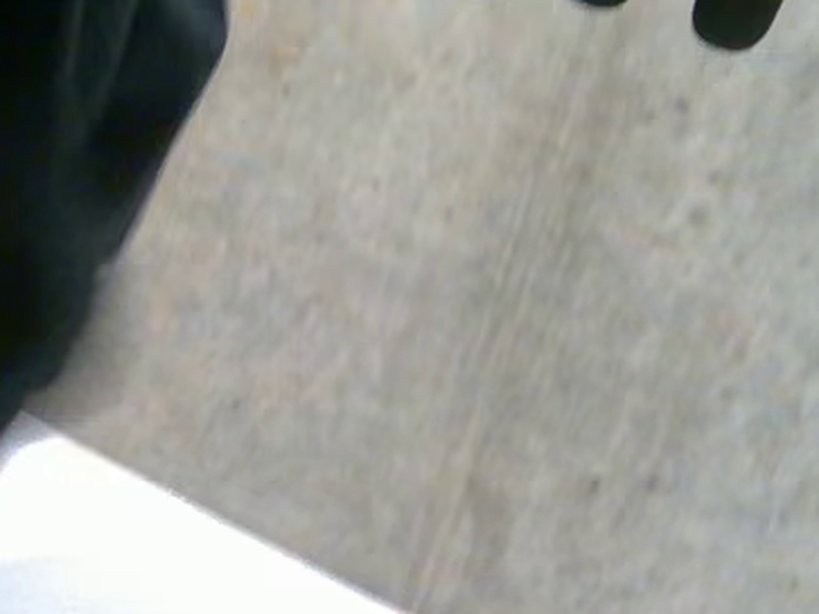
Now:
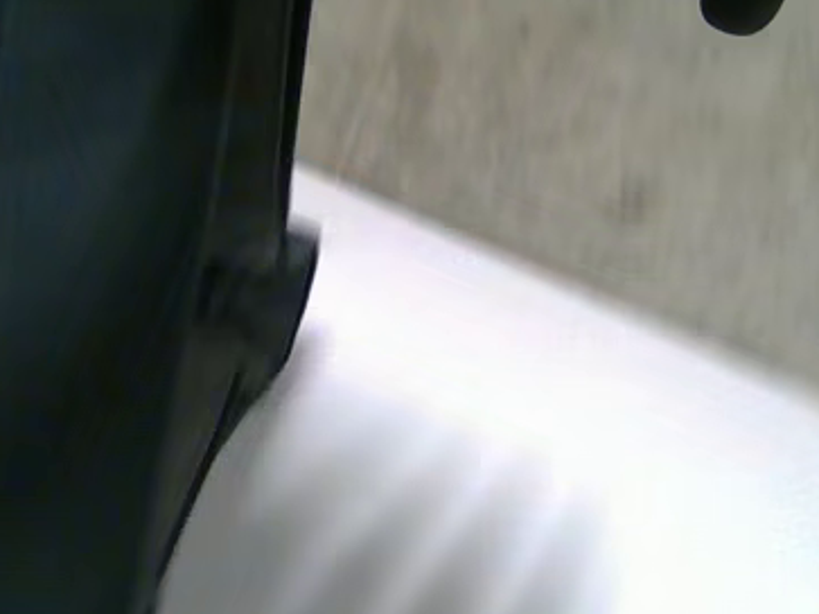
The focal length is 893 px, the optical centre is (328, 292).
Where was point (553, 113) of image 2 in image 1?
[628, 567]
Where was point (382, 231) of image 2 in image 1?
out of view
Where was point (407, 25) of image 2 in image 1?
[479, 473]
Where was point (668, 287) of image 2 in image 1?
out of view
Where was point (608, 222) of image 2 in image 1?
out of view
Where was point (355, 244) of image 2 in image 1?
out of view
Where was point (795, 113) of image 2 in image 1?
out of view
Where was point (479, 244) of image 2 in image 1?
out of view
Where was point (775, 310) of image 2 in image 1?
out of view
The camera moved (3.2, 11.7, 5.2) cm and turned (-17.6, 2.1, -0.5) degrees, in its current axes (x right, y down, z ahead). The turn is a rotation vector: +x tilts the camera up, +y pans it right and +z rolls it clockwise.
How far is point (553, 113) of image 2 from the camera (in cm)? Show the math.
Same point in image 1: (628, 567)
Lens distortion: small
Corrected for the turn = (628, 567) rotated by (17.6, -2.1, 0.5) degrees = (578, 285)
Shift in y = 285 − 113 = 172 px
Pixels from centre = 285 − 292 = -7 px
Depth = (focal length × move down − pixels from centre × move ahead) ÷ shift = (893 × 11.7 − (-7) × 5.2) ÷ 172 = (10448.1 − (-36.4)) ÷ 172 = 10484.5 ÷ 172 = 61.0 cm
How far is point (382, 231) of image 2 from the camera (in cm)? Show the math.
Same point in image 1: out of view, so can't triangulate
Depth ≈ 62.5 cm
